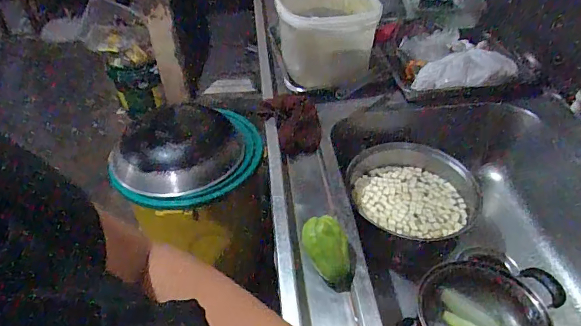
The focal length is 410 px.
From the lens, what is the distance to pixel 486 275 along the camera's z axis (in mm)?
679

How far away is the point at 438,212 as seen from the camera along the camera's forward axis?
0.795m

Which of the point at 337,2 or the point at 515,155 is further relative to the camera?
the point at 337,2

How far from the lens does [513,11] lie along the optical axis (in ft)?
2.702

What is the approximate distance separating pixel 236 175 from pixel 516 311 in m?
0.701

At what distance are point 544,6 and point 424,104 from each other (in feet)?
0.937

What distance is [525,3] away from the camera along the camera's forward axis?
2.652ft

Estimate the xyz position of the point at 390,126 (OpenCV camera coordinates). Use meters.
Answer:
(0.218, -0.080, 0.887)

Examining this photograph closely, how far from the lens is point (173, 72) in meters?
1.549

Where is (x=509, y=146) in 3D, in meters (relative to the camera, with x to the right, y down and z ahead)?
(0.456, -0.035, 0.851)

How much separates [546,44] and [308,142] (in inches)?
20.86

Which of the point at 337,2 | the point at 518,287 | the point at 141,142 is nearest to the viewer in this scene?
the point at 518,287

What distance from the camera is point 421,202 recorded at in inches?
32.16

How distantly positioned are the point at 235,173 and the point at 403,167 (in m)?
0.440

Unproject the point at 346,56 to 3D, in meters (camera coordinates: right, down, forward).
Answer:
(0.129, -0.244, 0.932)

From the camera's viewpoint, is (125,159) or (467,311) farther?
(125,159)

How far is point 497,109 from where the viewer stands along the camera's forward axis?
83.1 cm

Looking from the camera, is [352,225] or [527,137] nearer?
[352,225]

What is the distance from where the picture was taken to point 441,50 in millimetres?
919

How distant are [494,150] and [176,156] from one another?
0.781 m

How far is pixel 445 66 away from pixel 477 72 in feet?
0.209

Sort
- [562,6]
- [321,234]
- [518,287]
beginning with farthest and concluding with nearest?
[562,6]
[518,287]
[321,234]

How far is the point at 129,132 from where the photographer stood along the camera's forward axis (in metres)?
1.121
